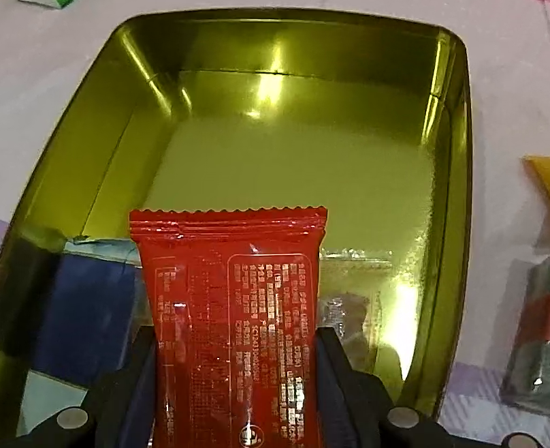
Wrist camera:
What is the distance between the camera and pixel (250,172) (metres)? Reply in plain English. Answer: Looking through the camera, pixel (250,172) is about 0.202 meters away.
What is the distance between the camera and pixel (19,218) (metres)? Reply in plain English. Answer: Looking through the camera, pixel (19,218) is about 0.160 meters away.
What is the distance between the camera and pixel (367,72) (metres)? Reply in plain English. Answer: Looking through the camera, pixel (367,72) is about 0.201 meters away.
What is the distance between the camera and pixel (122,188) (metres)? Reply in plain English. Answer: Looking through the camera, pixel (122,188) is about 0.210 meters away.
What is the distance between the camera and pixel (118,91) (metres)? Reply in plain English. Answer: Looking through the camera, pixel (118,91) is about 0.210 meters away.
